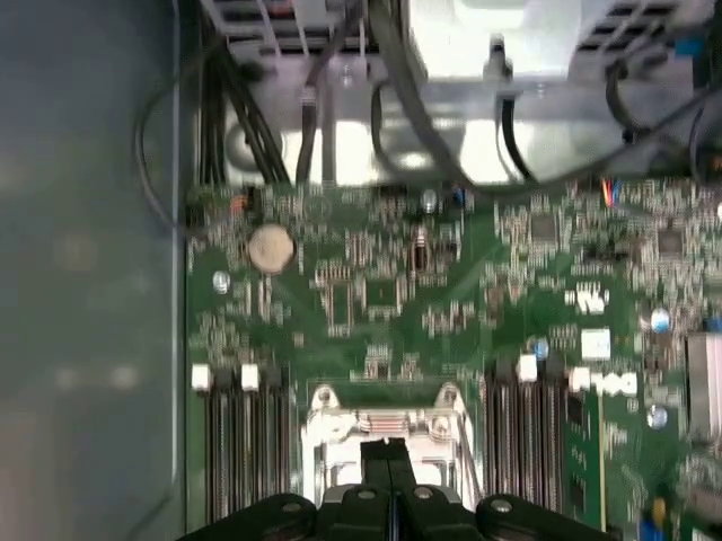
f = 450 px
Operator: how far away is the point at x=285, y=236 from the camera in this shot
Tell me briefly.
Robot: I'd estimate 19.8 cm.
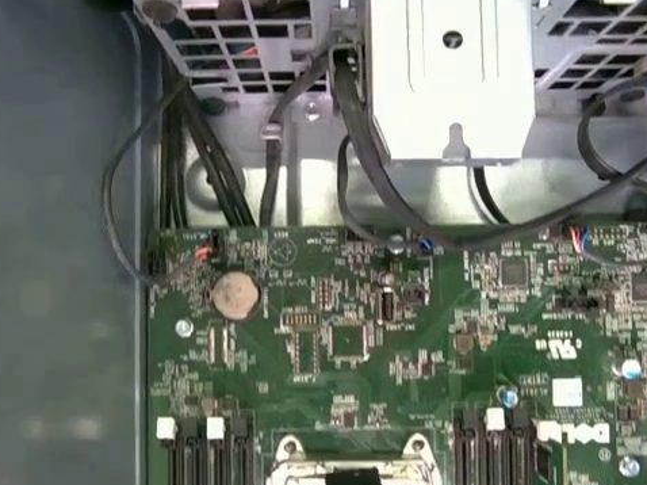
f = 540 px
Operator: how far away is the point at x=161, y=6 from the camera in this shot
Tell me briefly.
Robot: I'd estimate 17.3 cm.
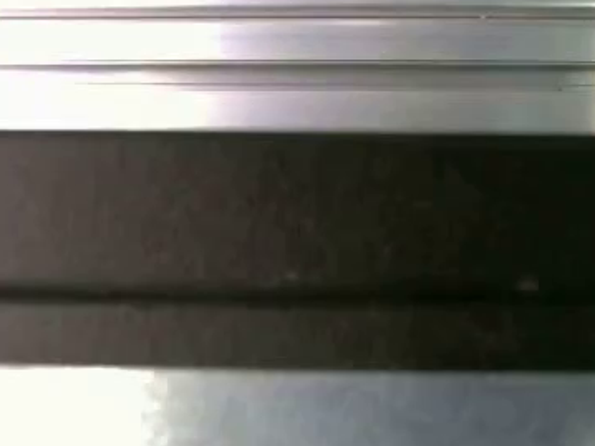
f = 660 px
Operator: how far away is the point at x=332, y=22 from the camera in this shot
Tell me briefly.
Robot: I'd estimate 20.9 cm.
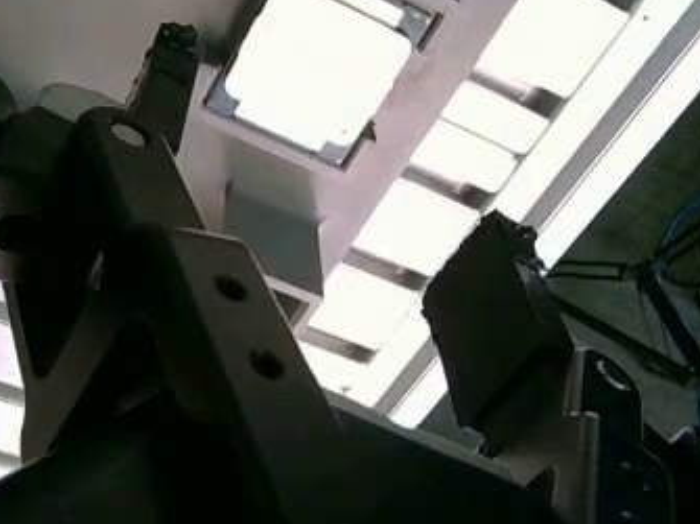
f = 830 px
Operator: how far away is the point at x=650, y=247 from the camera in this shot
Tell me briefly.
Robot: I'd estimate 139.0 cm.
